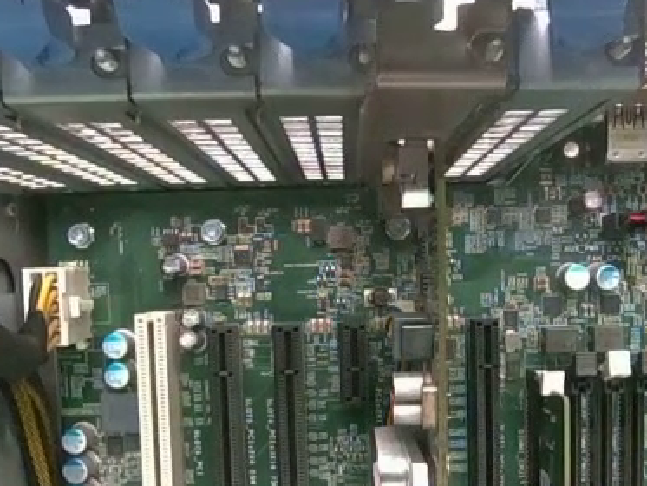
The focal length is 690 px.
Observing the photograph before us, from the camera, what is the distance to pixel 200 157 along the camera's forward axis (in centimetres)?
16.6

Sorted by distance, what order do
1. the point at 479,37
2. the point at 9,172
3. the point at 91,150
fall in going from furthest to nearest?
the point at 9,172, the point at 91,150, the point at 479,37

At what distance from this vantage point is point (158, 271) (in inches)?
8.65

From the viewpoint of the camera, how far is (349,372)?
211 mm

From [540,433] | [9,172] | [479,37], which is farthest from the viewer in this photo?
[540,433]

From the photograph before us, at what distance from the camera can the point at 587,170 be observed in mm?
214

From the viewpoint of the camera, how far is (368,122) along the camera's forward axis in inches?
4.95

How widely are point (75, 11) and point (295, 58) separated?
3.3cm

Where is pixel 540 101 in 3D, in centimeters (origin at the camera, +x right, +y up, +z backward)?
(3.8, 2.4, -11.9)

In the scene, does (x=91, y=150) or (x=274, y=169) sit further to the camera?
(x=274, y=169)

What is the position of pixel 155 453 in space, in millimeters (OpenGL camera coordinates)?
(-51, -64, -205)

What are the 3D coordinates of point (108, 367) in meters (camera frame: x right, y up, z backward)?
(-0.067, -0.039, -0.214)

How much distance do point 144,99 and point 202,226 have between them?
0.352 feet

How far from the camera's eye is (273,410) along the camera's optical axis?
0.22 metres

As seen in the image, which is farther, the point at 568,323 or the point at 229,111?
the point at 568,323

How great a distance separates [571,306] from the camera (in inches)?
8.43

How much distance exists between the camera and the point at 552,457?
20.2 centimetres

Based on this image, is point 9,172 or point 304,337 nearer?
point 9,172

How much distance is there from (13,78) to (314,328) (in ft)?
0.41

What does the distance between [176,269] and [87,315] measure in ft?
0.10

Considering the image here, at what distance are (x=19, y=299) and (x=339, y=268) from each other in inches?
3.86

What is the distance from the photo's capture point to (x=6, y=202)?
20.9 cm
